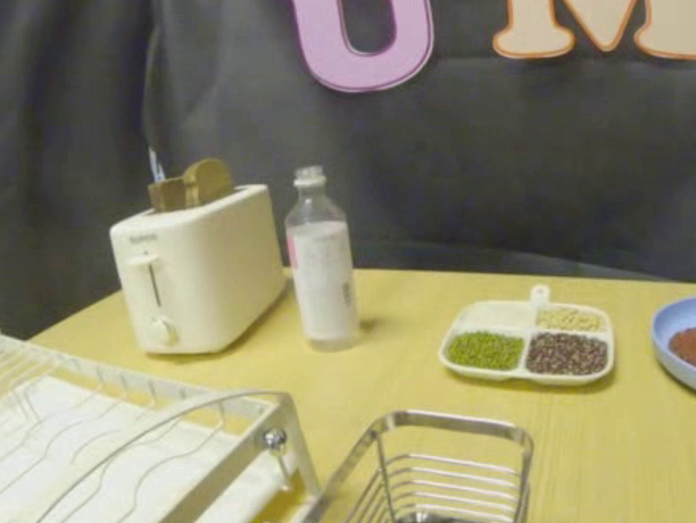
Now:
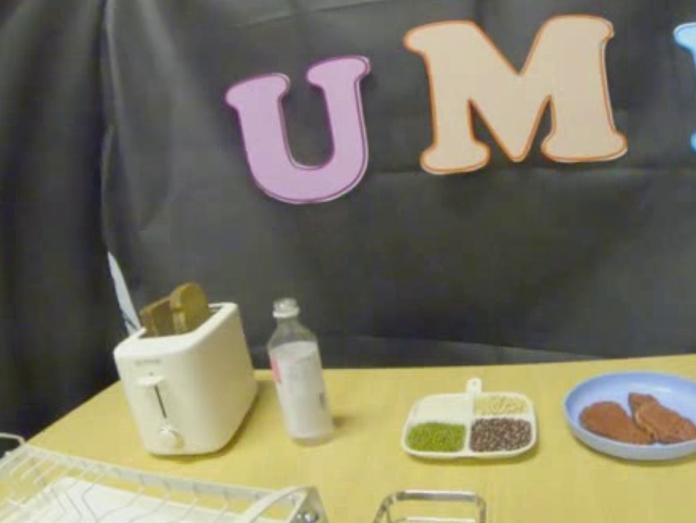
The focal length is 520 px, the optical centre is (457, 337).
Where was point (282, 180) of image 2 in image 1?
[337, 67]
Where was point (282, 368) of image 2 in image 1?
[298, 249]
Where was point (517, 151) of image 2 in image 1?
[606, 40]
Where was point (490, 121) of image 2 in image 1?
[574, 6]
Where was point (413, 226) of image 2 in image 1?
[483, 119]
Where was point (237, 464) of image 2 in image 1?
[239, 369]
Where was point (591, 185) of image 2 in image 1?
[691, 87]
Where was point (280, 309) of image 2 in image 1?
[303, 176]
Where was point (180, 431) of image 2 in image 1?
[175, 323]
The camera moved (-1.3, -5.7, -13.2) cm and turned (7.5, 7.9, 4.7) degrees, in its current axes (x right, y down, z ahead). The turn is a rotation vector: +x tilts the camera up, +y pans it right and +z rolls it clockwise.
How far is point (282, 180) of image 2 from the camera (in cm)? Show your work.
Match in image 1: (337, 67)
Lens distortion: too large to triangulate
Depth ≈ 90.7 cm
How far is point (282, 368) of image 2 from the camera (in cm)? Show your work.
Match in image 1: (298, 249)
Lens distortion: too large to triangulate
Depth ≈ 58.9 cm
